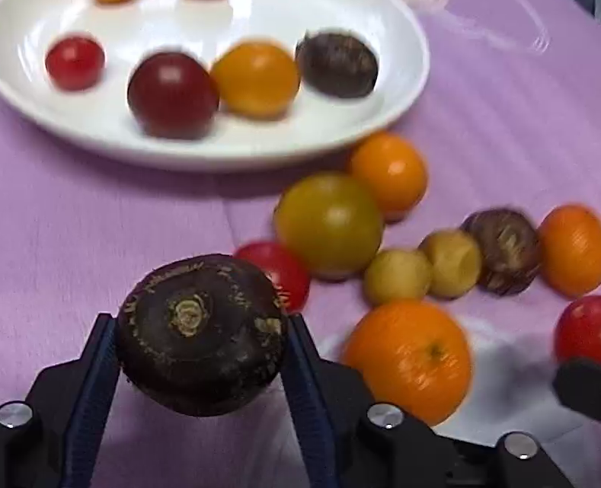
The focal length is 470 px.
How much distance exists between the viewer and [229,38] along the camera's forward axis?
26.1 cm

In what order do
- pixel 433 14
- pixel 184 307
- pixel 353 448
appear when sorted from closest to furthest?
pixel 353 448
pixel 184 307
pixel 433 14

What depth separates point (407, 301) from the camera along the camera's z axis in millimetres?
153

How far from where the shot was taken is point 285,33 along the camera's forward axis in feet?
0.900

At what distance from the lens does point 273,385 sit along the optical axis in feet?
0.517

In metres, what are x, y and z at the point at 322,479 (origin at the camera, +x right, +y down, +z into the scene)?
(0.006, 0.042, 0.078)

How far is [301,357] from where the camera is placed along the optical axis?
10.4 centimetres

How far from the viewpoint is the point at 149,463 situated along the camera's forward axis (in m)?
0.133

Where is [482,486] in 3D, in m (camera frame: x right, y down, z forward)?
(0.035, 0.044, 0.073)

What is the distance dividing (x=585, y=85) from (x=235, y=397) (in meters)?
0.385

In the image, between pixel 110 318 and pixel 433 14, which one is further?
pixel 433 14

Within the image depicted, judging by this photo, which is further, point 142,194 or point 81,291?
point 142,194

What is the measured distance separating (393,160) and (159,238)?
0.100 m

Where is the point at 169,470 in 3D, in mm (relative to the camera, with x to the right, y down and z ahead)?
(-38, 73, 134)

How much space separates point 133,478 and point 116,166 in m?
0.133

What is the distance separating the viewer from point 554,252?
0.646 ft

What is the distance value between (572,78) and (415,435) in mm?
375

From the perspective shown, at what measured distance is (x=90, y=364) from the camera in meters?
0.091

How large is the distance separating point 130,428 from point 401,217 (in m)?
0.137

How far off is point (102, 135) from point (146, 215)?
4.0cm

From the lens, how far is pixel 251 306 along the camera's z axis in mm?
112

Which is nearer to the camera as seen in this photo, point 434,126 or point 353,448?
point 353,448

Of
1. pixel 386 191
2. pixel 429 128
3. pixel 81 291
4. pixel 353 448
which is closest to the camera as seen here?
pixel 353 448
